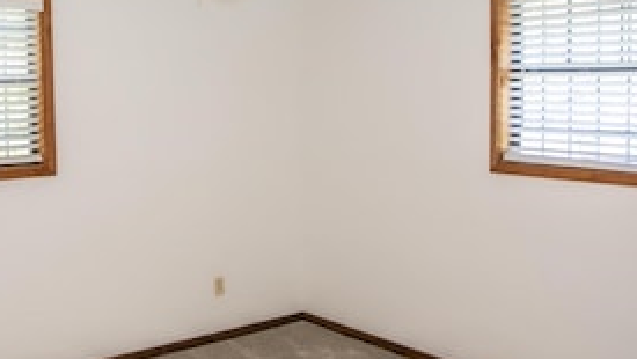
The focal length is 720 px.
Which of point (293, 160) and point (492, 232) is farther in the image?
point (293, 160)

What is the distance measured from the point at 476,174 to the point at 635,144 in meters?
0.81

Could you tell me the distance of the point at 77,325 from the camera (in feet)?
12.9

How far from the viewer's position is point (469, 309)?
4187mm

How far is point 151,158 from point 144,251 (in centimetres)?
55

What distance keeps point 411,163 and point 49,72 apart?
6.97 feet

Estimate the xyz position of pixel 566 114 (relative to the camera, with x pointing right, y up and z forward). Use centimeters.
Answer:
(116, 32, 373)

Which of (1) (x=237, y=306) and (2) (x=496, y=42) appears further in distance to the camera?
(1) (x=237, y=306)

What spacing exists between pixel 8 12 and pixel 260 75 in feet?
5.57

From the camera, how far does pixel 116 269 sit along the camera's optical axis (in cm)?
407

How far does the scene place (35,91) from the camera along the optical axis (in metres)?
3.67

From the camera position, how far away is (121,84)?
3.99m

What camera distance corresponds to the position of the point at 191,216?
4.40 m

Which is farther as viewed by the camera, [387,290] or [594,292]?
[387,290]

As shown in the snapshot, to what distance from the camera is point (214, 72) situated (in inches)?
174

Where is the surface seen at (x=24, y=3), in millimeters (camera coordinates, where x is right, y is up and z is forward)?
(-1536, 920, 3541)

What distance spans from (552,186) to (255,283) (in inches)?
76.5

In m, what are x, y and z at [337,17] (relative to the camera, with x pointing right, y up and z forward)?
(0.10, 1.04, 4.64)

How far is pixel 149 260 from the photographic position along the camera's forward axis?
421 cm

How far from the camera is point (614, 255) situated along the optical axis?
359cm

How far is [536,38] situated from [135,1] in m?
2.14
